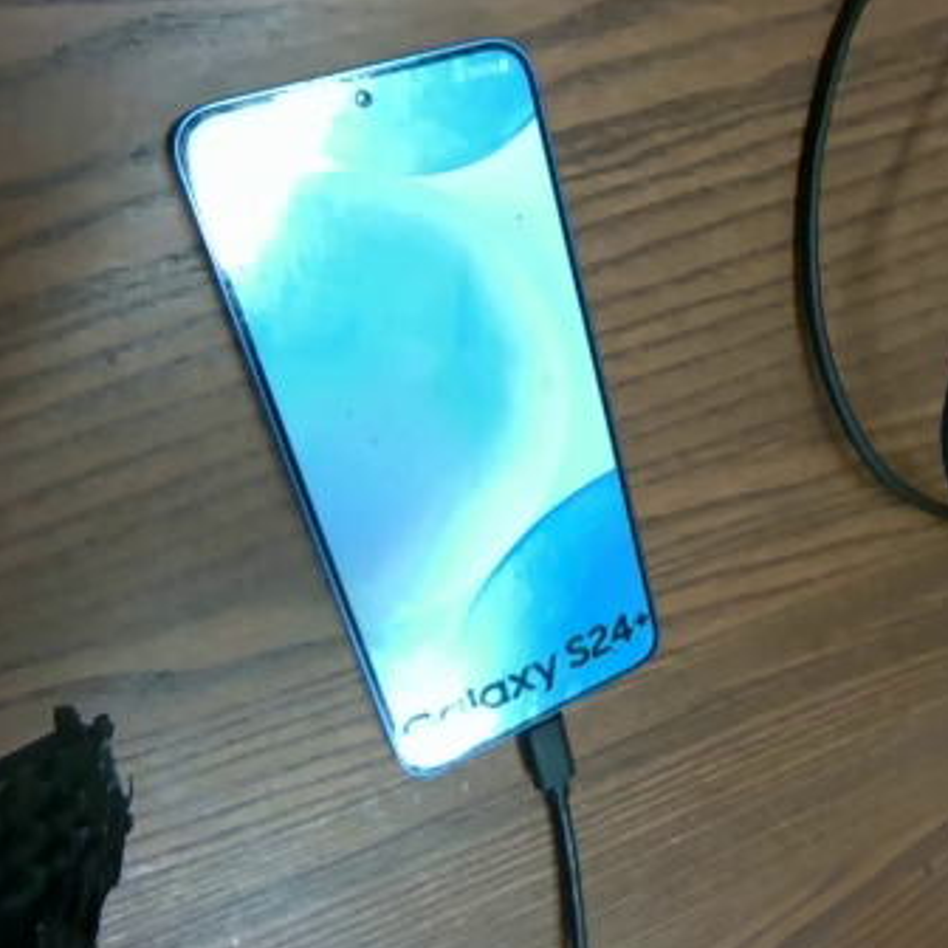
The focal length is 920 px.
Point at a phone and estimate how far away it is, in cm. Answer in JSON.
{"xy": [368, 173], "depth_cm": 18.3}
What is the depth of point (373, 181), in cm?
18.4
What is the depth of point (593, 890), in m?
0.271
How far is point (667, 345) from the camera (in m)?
0.236
